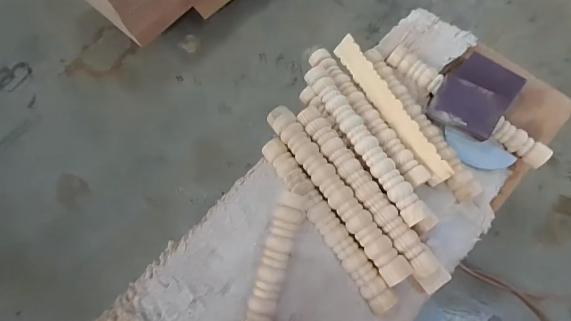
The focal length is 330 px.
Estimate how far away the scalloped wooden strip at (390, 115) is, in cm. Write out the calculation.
Edge pixels: (339, 43), (444, 181)
Physical span ≈ 27.2 cm
Apparent span = √((444 - 339)² + (181 - 43)²) = 173 px
Distance from the camera = focal length · physical span / apparent span = 330 · 27.2 / 173 = 51.9 cm
